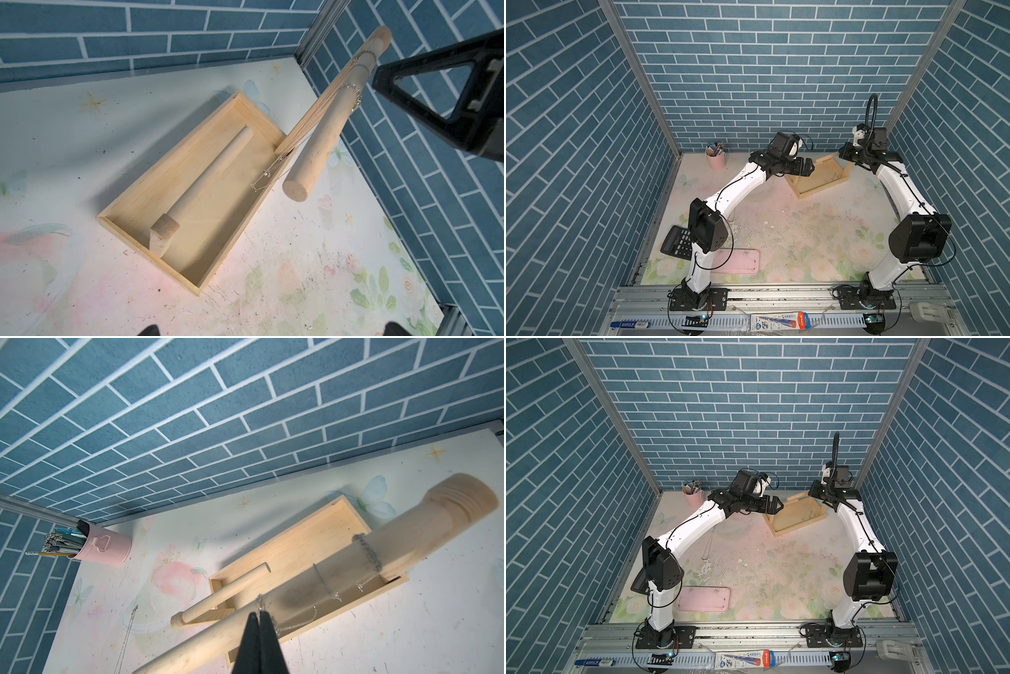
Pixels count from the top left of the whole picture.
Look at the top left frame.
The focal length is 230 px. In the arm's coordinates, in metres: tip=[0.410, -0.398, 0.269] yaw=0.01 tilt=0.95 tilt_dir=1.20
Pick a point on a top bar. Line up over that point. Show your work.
Top bar: pixel (323, 129)
Going straight down, the gripper lands at: (185, 307)
Offset right in the picture ≈ 0.047 m
Offset up in the picture ≈ 0.117 m
Picture right, in the arm's axes = (cos(yaw), sin(yaw)) = (cos(0.01), sin(0.01)) = (1.000, 0.010)
Picture up, in the arm's axes = (-sin(yaw), cos(yaw)) = (-0.010, 1.000)
Move = offset right * picture right + offset up * picture up = 0.047 * (1.000, 0.010) + 0.117 * (-0.010, 1.000) = (0.046, 0.117) m
Goal = tip + move = (0.410, -0.398) + (0.046, 0.117) = (0.456, -0.281) m
Length of the move = sqrt(0.046^2 + 0.117^2) = 0.126 m
Lined up before moving (within 0.02 m)? 0.126 >= 0.02, so no
